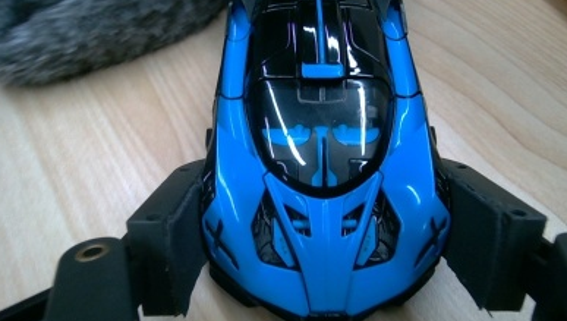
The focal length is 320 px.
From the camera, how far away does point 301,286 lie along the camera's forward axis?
69mm

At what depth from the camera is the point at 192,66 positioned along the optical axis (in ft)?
0.43

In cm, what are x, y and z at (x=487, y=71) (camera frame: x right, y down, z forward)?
(8.5, -3.7, 12.8)

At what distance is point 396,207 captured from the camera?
7.3 cm

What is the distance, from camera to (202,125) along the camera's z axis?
0.12m

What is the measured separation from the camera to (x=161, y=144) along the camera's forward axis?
4.64 inches

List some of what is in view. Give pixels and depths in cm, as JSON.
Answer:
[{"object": "blue toy car", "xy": [320, 161], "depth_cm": 7.3}]

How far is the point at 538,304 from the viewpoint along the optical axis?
0.06m

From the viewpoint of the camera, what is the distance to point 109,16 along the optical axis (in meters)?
0.12

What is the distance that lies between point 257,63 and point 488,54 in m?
0.11

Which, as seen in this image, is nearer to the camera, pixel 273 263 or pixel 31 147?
pixel 273 263

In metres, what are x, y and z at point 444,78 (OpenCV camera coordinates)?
(0.066, -0.034, 0.128)

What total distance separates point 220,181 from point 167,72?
0.08 metres

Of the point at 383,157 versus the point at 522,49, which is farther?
the point at 522,49

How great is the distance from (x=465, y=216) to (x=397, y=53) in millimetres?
44

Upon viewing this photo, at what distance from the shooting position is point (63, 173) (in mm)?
114

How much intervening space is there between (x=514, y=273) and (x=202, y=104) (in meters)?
0.11
